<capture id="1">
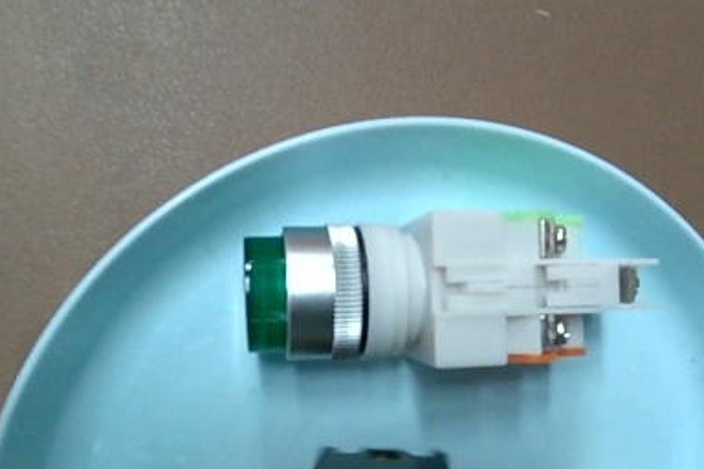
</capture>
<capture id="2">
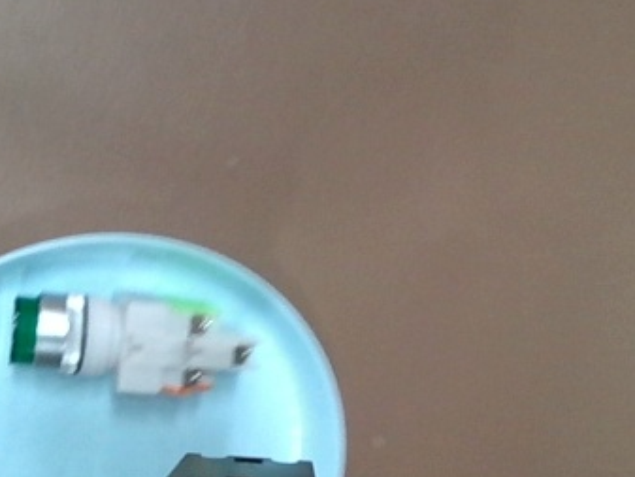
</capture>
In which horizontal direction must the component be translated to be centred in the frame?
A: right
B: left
A: right
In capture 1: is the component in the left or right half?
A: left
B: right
B: right
